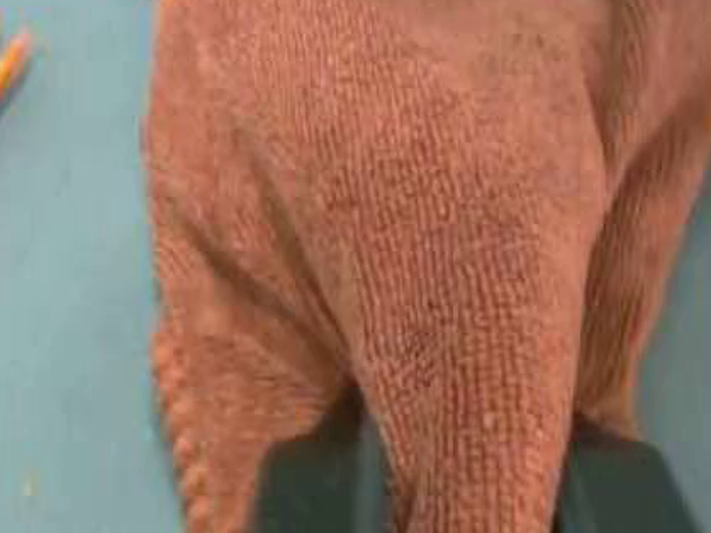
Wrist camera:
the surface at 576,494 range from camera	0.100m.
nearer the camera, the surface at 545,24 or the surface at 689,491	The surface at 689,491.
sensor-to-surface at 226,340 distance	0.141m.
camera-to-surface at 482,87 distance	0.131m.
